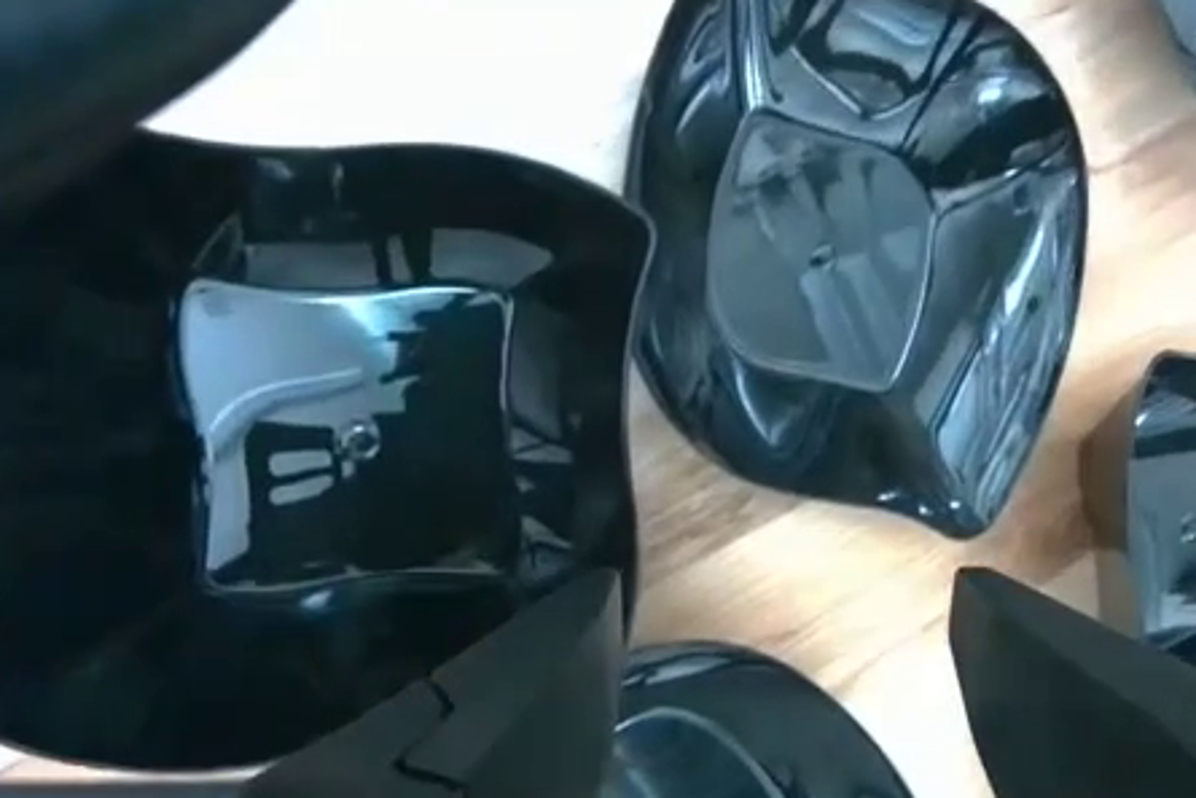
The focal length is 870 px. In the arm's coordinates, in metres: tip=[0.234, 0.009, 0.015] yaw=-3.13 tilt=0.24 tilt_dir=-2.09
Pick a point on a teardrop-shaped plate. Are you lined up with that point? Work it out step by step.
Teardrop-shaped plate: at (735, 788)
Spot straight below the gripper: (726, 515)
Offset right in the image ≈ 0.000 m
Offset up in the image ≈ -0.054 m
Image right, in the arm's axes = (cos(yaw), sin(yaw)) = (cos(-3.13), sin(-3.13)) = (-1.000, -0.012)
Image up, in the arm's axes = (-sin(yaw), cos(yaw)) = (0.012, -1.000)
Move = offset right · image right + offset up · image up = 0.000 · (-1.000, -0.012) + (-0.054) · (0.012, -1.000) = (-0.001, 0.054) m
New position = tip + move = (0.234, 0.009) + (-0.001, 0.054) = (0.233, 0.063) m
Distance to move = √((-0.001)² + 0.054²) = 0.054 m
Lined up (within 0.02 m)? 0.054 ≥ 0.02, so no
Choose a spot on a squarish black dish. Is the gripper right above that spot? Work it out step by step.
Squarish black dish: at (858, 184)
Spot straight below the gripper: (726, 515)
Offset right in the image ≈ 0.025 m
Offset up in the image ≈ 0.063 m
Image right, in the arm's axes = (cos(yaw), sin(yaw)) = (cos(-3.13), sin(-3.13)) = (-1.000, -0.012)
Image up, in the arm's axes = (-sin(yaw), cos(yaw)) = (0.012, -1.000)
Move = offset right · image right + offset up · image up = 0.025 · (-1.000, -0.012) + 0.063 · (0.012, -1.000) = (-0.024, -0.063) m
New position = tip + move = (0.234, 0.009) + (-0.024, -0.063) = (0.210, -0.054) m
Distance to move = √((-0.024)² + (-0.063)²) = 0.067 m
Lined up (within 0.02 m)? 0.067 ≥ 0.02, so no
